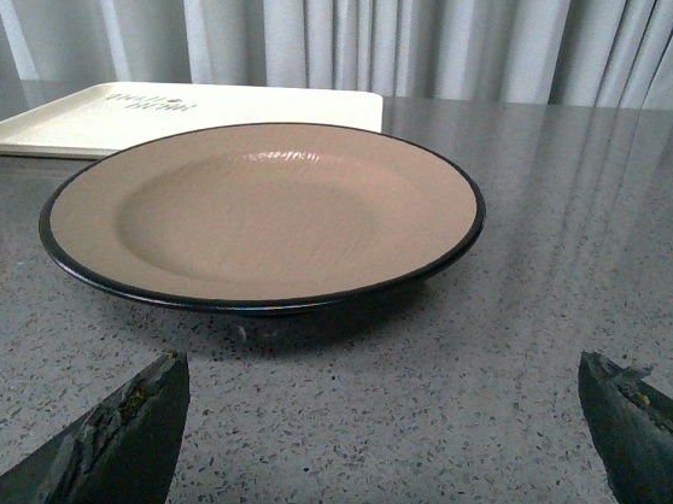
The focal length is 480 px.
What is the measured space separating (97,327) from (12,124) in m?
0.375

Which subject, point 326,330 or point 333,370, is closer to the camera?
point 333,370

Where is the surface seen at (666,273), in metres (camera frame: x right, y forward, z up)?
(0.195, 0.282, -0.012)

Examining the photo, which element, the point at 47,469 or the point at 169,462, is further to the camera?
the point at 169,462

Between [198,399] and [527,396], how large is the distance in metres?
0.133

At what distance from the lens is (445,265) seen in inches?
7.58

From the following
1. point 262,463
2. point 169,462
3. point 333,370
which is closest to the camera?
point 169,462

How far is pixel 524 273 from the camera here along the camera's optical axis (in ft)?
0.915

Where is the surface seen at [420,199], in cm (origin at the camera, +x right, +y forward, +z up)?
(4.8, 27.6, 3.0)

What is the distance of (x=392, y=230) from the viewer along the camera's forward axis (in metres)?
0.268

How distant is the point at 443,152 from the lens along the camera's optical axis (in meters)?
0.474

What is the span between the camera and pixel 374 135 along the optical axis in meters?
0.328

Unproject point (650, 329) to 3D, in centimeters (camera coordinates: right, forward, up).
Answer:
(15.5, 23.5, -3.8)

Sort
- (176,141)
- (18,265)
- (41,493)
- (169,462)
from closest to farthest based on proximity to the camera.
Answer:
(41,493), (169,462), (18,265), (176,141)

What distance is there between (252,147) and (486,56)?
0.469 m

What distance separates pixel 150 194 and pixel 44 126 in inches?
13.04

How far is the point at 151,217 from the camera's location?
0.270 metres

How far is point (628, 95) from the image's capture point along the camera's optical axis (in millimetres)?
652

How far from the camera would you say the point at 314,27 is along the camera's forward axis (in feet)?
2.119

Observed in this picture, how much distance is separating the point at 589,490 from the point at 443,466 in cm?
4.8

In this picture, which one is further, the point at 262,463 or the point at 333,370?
the point at 333,370

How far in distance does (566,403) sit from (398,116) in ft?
1.503

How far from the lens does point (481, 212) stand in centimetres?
23.3
